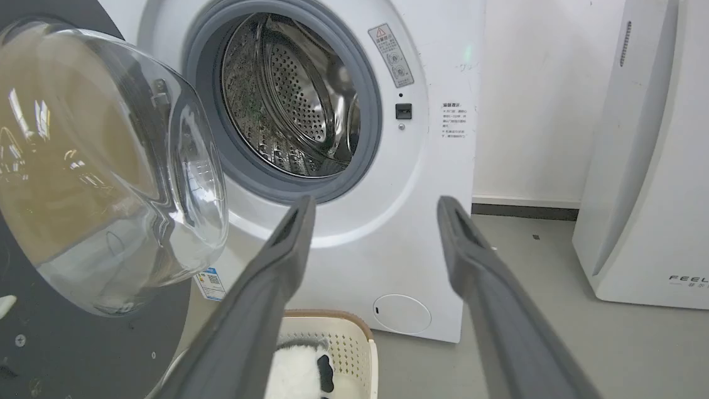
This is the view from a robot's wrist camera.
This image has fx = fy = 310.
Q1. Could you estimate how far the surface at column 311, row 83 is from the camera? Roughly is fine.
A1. Around 83 centimeters.

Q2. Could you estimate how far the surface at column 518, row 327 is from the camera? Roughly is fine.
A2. Around 7 centimeters.

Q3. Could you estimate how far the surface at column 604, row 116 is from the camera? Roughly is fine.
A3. Around 61 centimeters.

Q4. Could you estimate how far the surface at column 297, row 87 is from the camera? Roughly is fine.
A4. Around 85 centimeters.

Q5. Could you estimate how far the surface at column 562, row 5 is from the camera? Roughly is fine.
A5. Around 67 centimeters.

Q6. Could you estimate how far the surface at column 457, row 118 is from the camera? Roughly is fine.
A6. Around 38 centimeters.

